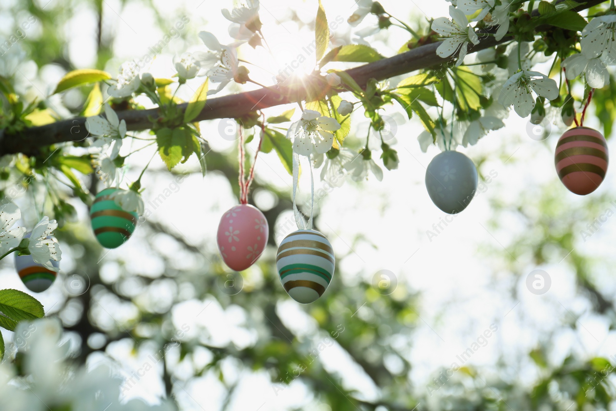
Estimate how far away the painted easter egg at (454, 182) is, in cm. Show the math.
Edges: (451, 150), (451, 214)
Actual span ≈ 3.7 cm
Apparent span = 214 - 150 = 64 px
Focal length ≈ 1100 px
Distance from the camera = focal length * actual span / apparent span = 1100 * 3.7 / 64 = 63.6 cm
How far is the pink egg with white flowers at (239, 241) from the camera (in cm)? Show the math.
Edges: (242, 204), (242, 270)
Actual span ≈ 4.0 cm
Apparent span = 270 - 204 = 66 px
Distance from the camera = focal length * actual span / apparent span = 1100 * 4.0 / 66 = 66.7 cm
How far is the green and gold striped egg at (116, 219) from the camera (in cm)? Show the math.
Edges: (96, 195), (129, 237)
Actual span ≈ 3.4 cm
Apparent span = sqrt((129 - 96)^2 + (237 - 195)^2) = 53 px
Distance from the camera = focal length * actual span / apparent span = 1100 * 3.4 / 53 = 70.6 cm
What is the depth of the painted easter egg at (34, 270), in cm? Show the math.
Edges: (14, 265), (59, 265)
Actual span ≈ 2.8 cm
Apparent span = 59 - 14 = 45 px
Distance from the camera = focal length * actual span / apparent span = 1100 * 2.8 / 45 = 68.4 cm
